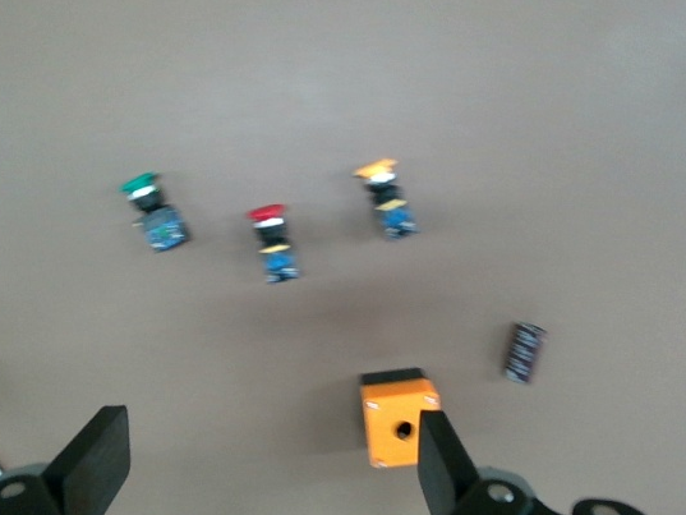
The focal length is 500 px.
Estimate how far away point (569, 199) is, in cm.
52.9
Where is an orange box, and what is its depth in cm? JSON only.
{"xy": [397, 396], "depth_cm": 50.5}
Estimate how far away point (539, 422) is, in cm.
57.4
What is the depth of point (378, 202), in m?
0.506
